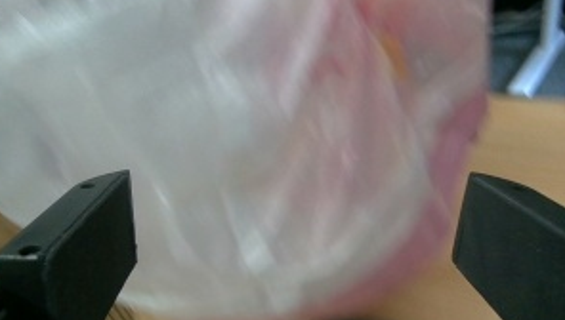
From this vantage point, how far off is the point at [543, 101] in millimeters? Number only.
451
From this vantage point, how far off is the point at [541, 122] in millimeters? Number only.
426
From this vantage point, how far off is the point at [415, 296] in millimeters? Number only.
306
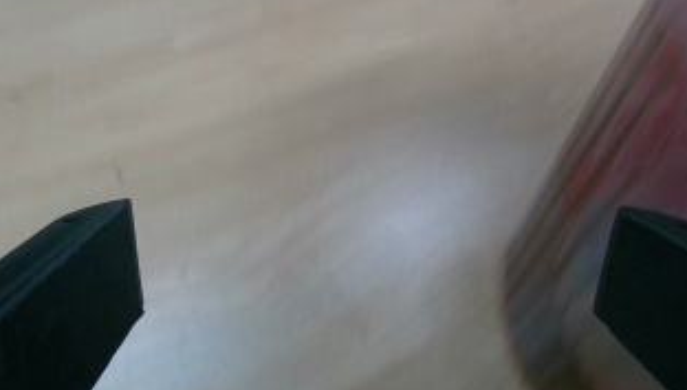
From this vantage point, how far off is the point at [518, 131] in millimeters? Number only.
279
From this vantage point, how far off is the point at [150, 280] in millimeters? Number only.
201
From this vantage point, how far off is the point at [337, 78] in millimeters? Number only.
293
